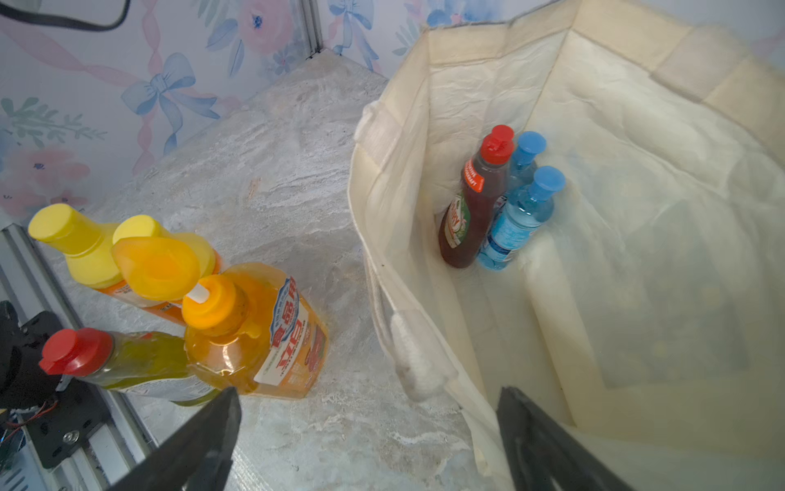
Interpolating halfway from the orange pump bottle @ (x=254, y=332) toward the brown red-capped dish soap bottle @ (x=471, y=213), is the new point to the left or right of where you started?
right
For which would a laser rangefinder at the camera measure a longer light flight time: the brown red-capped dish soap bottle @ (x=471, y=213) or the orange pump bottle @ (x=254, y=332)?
the brown red-capped dish soap bottle
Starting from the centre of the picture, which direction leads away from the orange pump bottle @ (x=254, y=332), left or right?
right
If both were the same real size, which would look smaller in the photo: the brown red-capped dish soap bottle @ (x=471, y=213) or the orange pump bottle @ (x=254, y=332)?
the brown red-capped dish soap bottle
